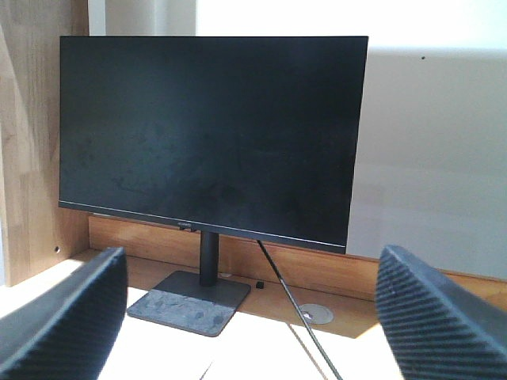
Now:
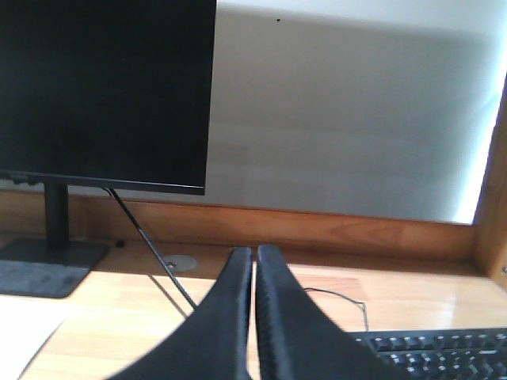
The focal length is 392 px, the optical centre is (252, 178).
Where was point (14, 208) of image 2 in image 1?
[175, 243]
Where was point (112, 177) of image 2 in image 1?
[258, 230]
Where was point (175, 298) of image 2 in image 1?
[313, 354]
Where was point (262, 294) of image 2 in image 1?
on the gripper
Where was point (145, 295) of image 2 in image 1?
[284, 345]
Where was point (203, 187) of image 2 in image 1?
[344, 246]
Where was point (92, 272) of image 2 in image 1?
[237, 313]
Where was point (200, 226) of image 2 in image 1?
[336, 276]
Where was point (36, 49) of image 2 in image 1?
[204, 118]
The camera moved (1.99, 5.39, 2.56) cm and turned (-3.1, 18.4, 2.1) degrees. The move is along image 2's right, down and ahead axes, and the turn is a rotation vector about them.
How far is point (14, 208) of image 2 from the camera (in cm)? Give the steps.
Match in image 1: (175, 243)
Lens distortion: small
Corrected for the turn = (175, 243) rotated by (3.1, -18.4, -2.1) degrees = (34, 234)
Disparity in y = 234 - 208 = 26 px
Pixels from centre = 234 - 178 = 56 px
Depth = (focal length * move down - pixels from centre * move ahead) / disparity = (392 * 5.39 - 56 * 2.56) / 26 = (2112.88 - 143.36) / 26 = 1969.52 / 26 = 75.8 cm
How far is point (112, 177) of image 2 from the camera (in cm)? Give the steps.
Match in image 1: (258, 230)
Lens distortion: small
Corrected for the turn = (258, 230) rotated by (3.1, -18.4, -2.1) degrees = (130, 212)
Disparity in y = 212 - 177 = 35 px
Pixels from centre = 212 - 178 = 34 px
Depth = (focal length * move down - pixels from centre * move ahead) / disparity = (392 * 5.39 - 34 * 2.56) / 35 = (2112.88 - 87.04) / 35 = 2025.84 / 35 = 57.9 cm
